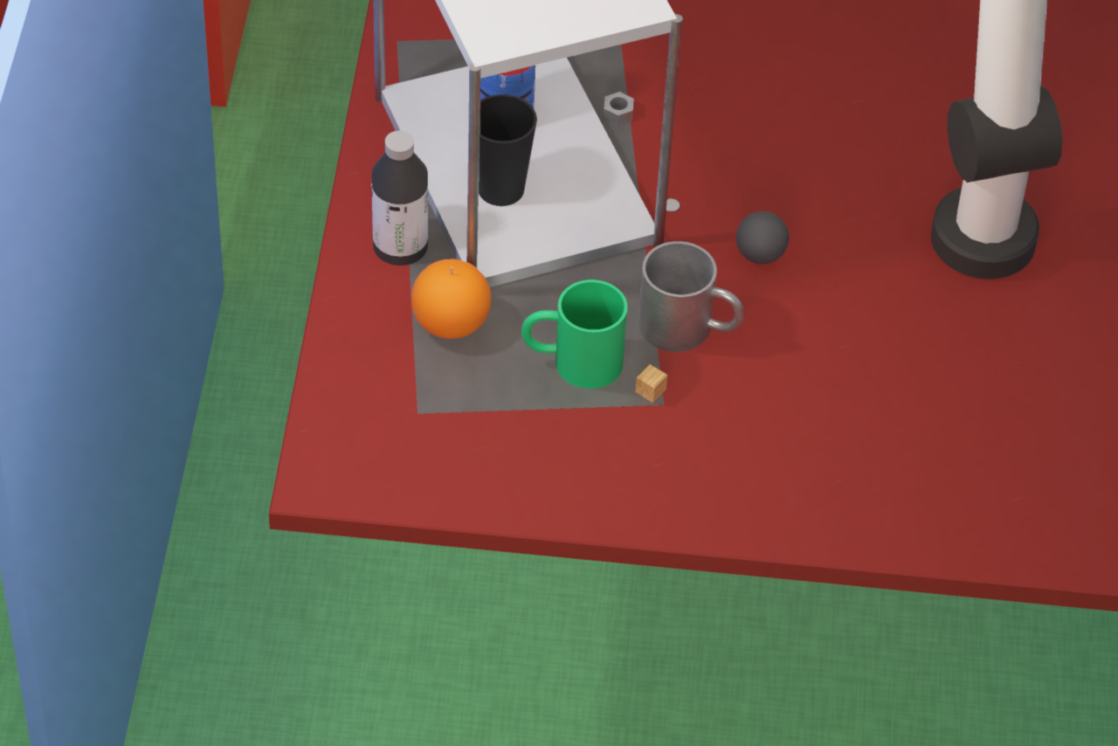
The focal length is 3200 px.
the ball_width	0.05 m.
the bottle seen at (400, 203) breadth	0.06 m.
